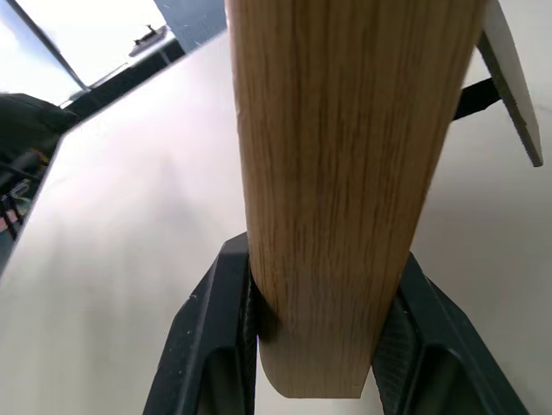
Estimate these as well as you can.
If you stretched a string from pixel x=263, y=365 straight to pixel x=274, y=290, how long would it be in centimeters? That's roughly 2.9 cm.
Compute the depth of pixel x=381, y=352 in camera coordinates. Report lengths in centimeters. Maybe 7.3 cm.
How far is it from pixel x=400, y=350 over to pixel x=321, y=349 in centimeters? Just about 1.9 cm.
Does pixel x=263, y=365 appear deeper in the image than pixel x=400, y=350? Yep.
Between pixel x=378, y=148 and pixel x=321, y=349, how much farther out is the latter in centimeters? Looks like 2.3 cm.
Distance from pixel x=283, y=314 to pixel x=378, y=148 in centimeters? ~3.7 cm
